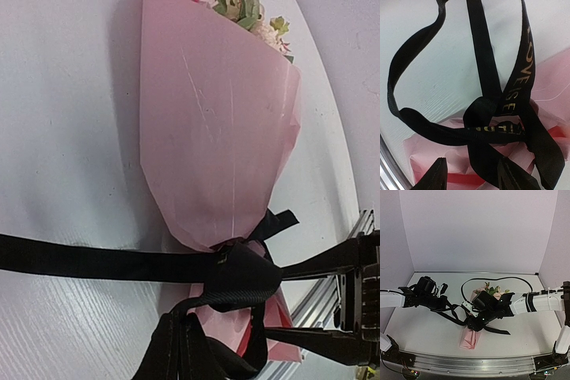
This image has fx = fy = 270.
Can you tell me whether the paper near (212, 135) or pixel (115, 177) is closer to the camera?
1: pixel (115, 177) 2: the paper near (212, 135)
2: the paper near (212, 135)
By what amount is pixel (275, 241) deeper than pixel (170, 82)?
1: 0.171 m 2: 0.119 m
1: 0.171 m
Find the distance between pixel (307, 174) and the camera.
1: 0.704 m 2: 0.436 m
2: 0.436 m
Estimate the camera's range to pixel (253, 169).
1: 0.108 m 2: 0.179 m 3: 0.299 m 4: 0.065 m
2: 0.179 m
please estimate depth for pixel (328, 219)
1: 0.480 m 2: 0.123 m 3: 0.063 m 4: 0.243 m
1: 0.480 m
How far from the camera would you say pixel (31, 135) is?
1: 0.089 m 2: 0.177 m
2: 0.177 m
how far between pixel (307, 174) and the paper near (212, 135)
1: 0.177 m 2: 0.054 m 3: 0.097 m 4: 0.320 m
4: 0.320 m
